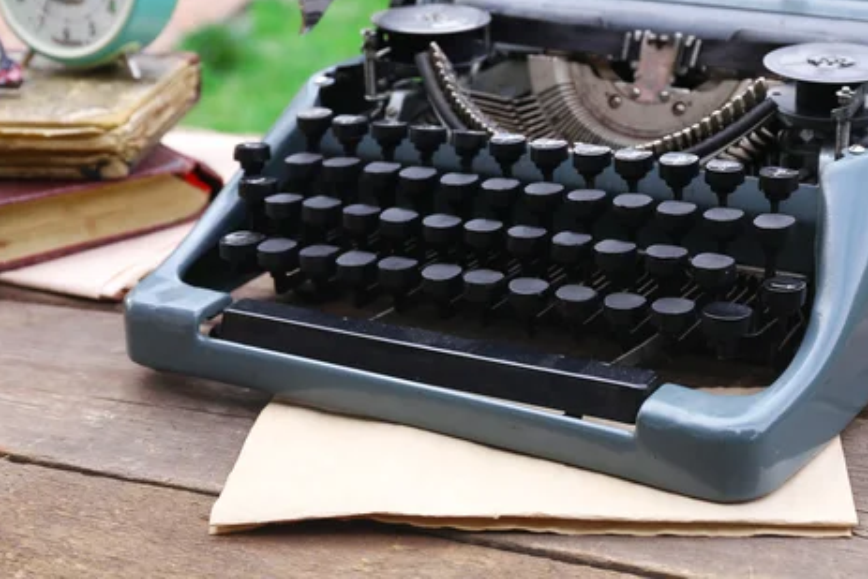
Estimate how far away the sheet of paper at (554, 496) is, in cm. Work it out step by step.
Edge pixels: (233, 468), (847, 468)
True size ≈ 22.2 cm
Size in pixels = 847 - 233 = 614 px
Focal length ≈ 2050 px
Depth = focal length * true size / size in pixels = 2050 * 22.2 / 614 = 74.1 cm
